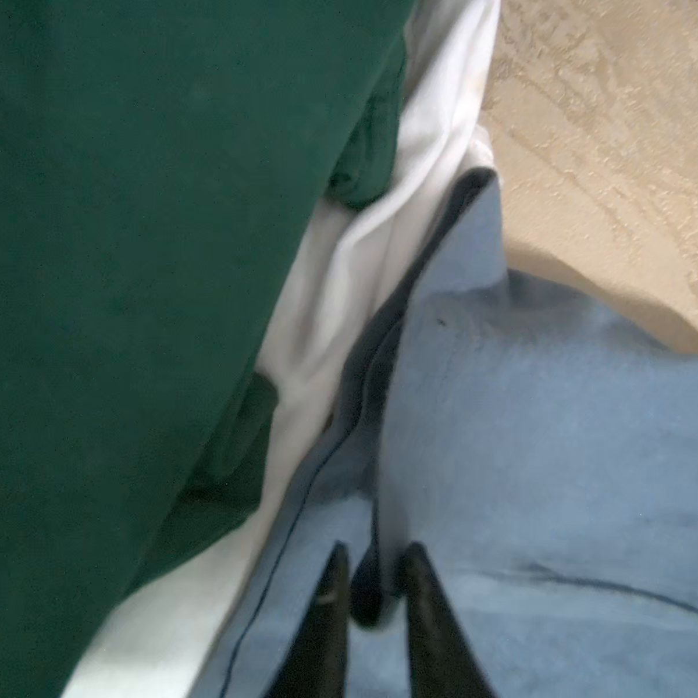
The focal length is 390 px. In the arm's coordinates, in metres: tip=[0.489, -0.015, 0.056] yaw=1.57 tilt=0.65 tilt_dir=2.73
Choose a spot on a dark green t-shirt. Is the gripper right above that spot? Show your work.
Dark green t-shirt: at (52, 272)
Spot straight below the gripper: (373, 561)
Gap right in the image ≈ -0.066 m
Gap up in the image ≈ 0.060 m
Image right, in the arm's axes = (cos(yaw), sin(yaw)) = (cos(1.57), sin(1.57)) = (0.001, 1.000)
Image up, in the arm's axes = (-sin(yaw), cos(yaw)) = (-1.000, 0.001)
Move = gap right × image right + gap up × image up = -0.066 × (0.001, 1.000) + 0.060 × (-1.000, 0.001) = (-0.060, -0.066) m
Goal = tip + move = (0.489, -0.015) + (-0.060, -0.066) = (0.429, -0.081) m
Distance to move = √((-0.060)² + (-0.066)²) = 0.089 m
Lined up (within 0.02 m)? 0.089 ≥ 0.02, so no
